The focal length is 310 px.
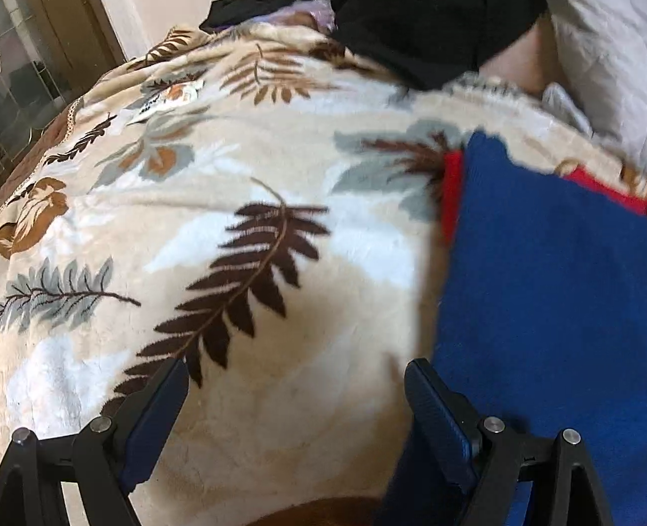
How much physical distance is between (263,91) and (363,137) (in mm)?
145

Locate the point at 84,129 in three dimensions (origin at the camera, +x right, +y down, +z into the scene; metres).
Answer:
(-0.380, -0.226, 0.351)

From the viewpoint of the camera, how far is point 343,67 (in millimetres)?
347

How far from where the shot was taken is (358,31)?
1.045ft

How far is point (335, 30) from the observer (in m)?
0.341

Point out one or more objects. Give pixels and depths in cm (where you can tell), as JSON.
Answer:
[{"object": "blue knit garment", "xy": [569, 310]}, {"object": "leaf-print blanket", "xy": [245, 160], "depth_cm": 22.6}]

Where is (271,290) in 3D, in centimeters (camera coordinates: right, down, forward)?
(-2.7, 1.4, 15.8)

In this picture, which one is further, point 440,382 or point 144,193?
point 144,193

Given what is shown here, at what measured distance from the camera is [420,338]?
139 mm

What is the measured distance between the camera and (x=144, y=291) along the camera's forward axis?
0.535 ft

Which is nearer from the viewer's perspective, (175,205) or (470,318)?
(470,318)

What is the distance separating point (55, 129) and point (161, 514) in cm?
59.5

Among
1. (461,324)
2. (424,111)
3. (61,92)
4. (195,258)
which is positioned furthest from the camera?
(61,92)

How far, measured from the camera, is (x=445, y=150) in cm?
22.2

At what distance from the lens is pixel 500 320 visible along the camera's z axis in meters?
0.114

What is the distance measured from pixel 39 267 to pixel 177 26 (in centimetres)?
50.4

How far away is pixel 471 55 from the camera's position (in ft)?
1.003

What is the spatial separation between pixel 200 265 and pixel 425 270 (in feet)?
0.420
